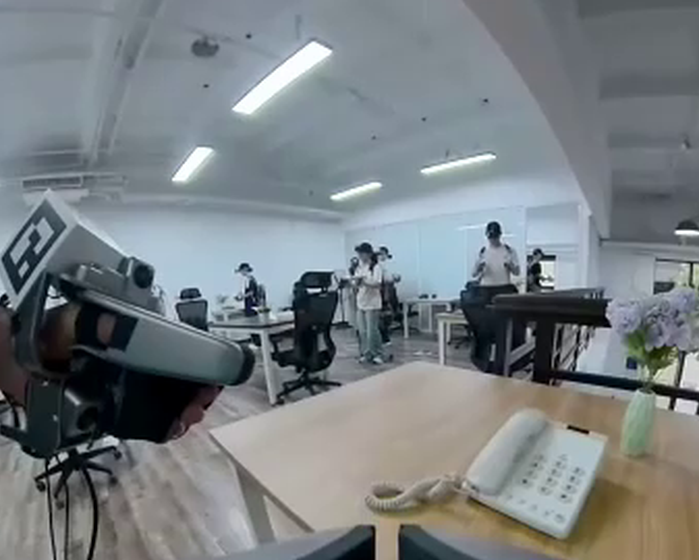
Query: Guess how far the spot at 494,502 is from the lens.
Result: approx. 0.31 metres
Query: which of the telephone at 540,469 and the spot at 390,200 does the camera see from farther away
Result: the spot at 390,200
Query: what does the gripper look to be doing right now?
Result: It seems to be held over a wooden desk near a phone and a flower vase, not gripping anything yet.
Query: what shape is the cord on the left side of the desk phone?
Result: Coiled, like a spiral
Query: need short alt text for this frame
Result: Office desk with a white phone and vase, people in background
